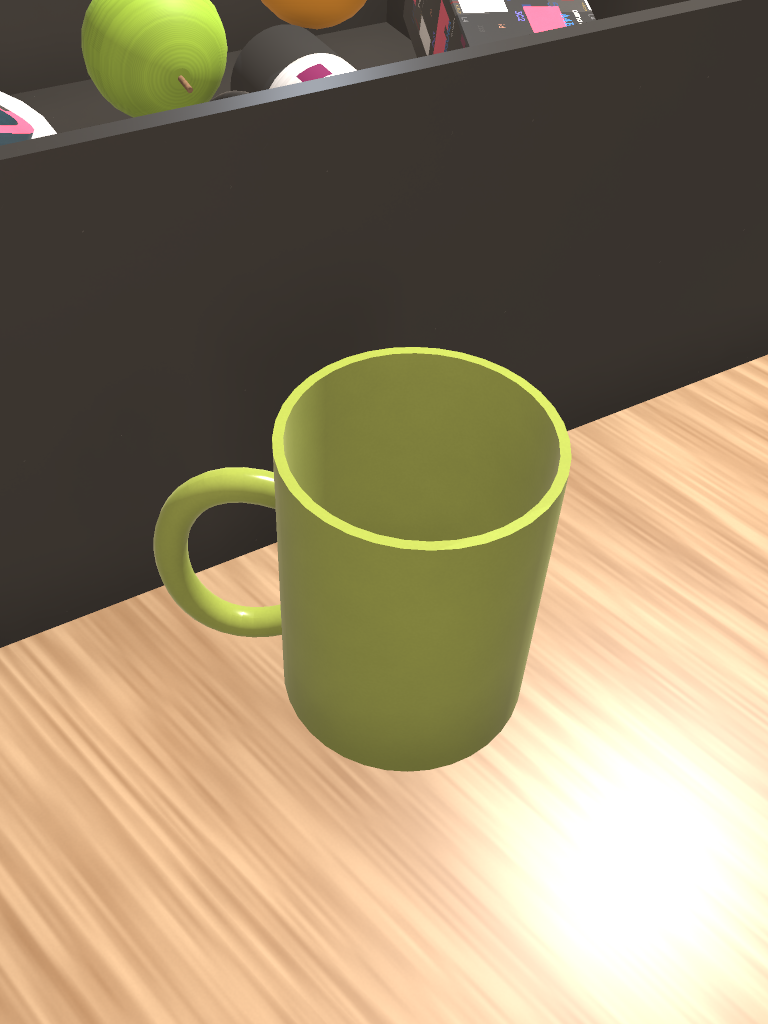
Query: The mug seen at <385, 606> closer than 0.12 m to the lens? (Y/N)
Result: N
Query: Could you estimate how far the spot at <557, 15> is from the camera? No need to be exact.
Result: 0.48 m
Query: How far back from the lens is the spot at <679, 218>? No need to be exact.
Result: 0.40 m
